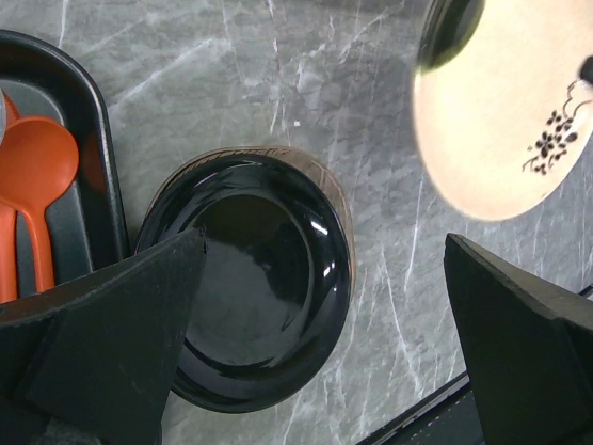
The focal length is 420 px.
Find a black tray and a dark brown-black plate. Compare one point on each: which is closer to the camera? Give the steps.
Black tray: pixel (101, 177), depth: about 21.0 cm
Dark brown-black plate: pixel (256, 296), depth: about 26.8 cm
Comparison: 21.0 < 26.8
Answer: black tray
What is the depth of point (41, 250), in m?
0.20
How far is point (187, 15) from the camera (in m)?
0.26
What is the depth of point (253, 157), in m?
0.26
